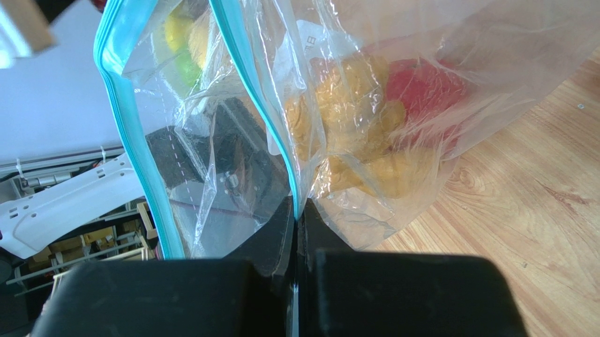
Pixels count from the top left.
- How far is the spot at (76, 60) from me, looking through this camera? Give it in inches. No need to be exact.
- ~23 in.
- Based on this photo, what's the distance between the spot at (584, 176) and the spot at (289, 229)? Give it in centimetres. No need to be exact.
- ~21 cm.
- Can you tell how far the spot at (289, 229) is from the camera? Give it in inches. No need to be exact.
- ~4 in.
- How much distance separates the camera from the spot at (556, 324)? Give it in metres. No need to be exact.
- ~0.22 m.
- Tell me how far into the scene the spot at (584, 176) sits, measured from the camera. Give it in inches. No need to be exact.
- ~7 in.
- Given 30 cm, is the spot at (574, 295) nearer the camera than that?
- Yes.
